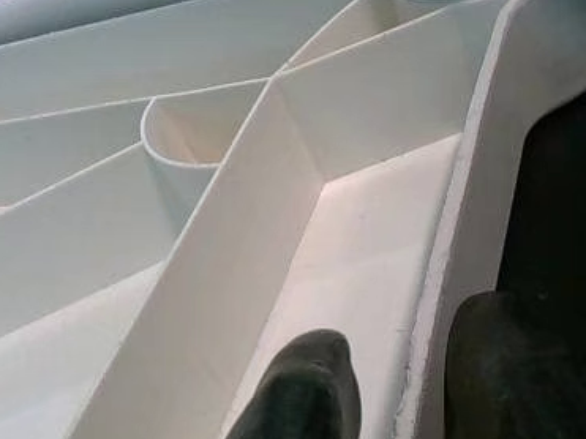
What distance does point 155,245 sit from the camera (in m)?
0.203

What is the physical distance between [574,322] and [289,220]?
0.274 feet

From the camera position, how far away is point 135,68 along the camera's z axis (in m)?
0.278

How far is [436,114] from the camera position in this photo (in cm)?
18.5

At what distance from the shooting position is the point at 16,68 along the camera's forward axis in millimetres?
300

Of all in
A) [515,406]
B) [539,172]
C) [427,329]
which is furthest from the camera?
[539,172]

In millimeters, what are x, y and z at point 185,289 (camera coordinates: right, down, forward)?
(-23, 16, 140)

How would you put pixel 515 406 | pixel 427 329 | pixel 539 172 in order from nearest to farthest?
1. pixel 515 406
2. pixel 427 329
3. pixel 539 172

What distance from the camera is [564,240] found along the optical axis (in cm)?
14.4

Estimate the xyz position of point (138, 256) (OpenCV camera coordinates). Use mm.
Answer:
(-49, 12, 205)

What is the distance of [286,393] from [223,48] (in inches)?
8.17

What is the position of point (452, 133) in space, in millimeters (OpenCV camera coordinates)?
(47, -25, 188)

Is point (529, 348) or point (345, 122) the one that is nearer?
point (529, 348)

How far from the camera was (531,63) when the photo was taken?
0.166 metres

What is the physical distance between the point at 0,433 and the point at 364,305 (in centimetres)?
11.5

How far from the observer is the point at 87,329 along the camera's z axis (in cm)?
20.2

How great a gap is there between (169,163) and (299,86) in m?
0.042

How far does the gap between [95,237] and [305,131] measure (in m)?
0.072

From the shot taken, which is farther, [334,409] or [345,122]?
[345,122]

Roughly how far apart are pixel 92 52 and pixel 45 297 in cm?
11.9

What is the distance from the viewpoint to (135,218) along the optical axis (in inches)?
7.71

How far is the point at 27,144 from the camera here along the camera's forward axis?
243mm
